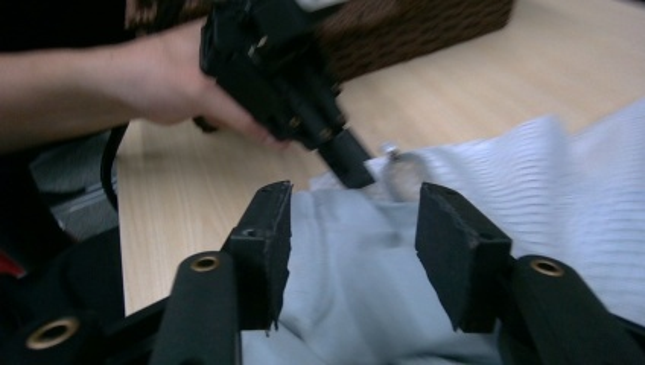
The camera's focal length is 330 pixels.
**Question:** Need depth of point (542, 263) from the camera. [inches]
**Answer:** Somewhere near 2.6 in.

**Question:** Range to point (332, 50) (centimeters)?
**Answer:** The depth is 32.6 cm.

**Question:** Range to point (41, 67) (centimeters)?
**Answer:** The camera is 23.2 cm from point (41, 67).

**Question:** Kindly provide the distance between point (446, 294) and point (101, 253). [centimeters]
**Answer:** It's about 37.0 cm.

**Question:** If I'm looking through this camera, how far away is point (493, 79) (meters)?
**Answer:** Roughly 0.330 m.

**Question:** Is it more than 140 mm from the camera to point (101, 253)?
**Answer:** yes

